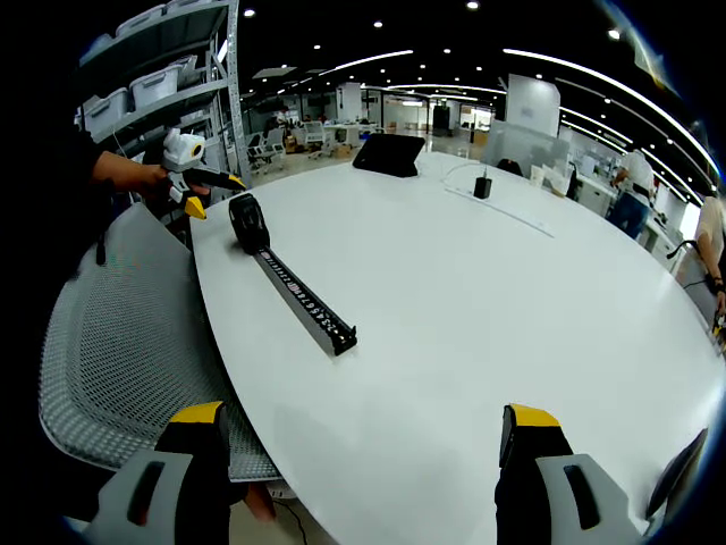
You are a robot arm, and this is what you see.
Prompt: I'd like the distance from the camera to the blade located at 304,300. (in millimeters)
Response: 251 mm

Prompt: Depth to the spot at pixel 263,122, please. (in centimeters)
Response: 396.2 cm

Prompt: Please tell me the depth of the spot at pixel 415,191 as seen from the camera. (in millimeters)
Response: 522 mm

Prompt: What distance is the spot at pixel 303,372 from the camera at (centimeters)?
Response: 19.2 cm

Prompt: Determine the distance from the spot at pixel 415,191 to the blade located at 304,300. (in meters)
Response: 0.406 m

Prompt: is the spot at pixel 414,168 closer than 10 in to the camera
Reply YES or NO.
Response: NO

